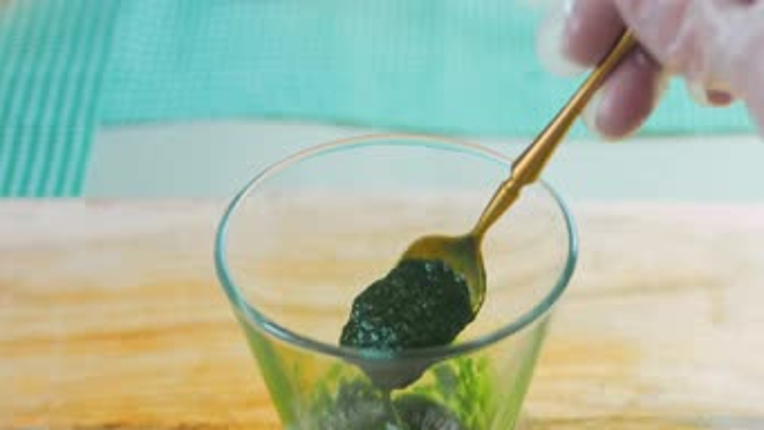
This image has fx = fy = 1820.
Please report the distance between the lens and the golden spoon at (458, 258). Use centimetres. Answer in a sentence. Answer: I'd say 42.6 cm.
What distance separates the spot at (538, 265) from the camera? Use centimetres. Answer in a sentence. Answer: Its depth is about 41.4 cm.
Judge whether the transparent glass lies more than 20 cm away from the camera. Answer: yes
Answer this for the image: the spot at (61, 227) closer to the camera than the spot at (511, 287)? Answer: no
What's farther from the viewpoint: the spot at (709, 339) or the spoon handle? Answer in a sentence. Answer: The spot at (709, 339) is further.
How far are the transparent glass at (453, 384) and the spoon handle at (552, 135) from each other? Use centimetres. Tell me briefly. Answer: 6.2 cm or so.
What distance separates the spot at (538, 265) from the golden spoon at (458, 258)? Use centimetres. Tell me briefly. Answer: 2.3 cm
Let me check the distance from the spot at (511, 287) to the spot at (61, 227). Use centimetres. Tell me briefly. Answer: Somewhere around 18.1 cm.
